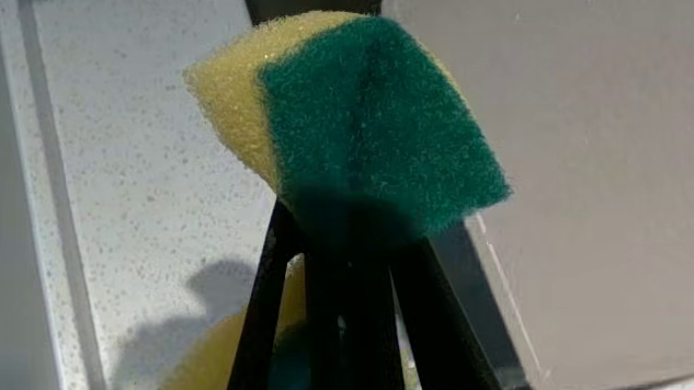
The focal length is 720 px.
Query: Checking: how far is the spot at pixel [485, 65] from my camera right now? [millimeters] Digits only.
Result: 318
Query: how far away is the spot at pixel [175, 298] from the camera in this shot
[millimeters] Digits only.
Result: 455
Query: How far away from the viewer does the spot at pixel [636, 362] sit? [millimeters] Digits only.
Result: 299
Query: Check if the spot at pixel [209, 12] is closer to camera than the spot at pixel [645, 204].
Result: no
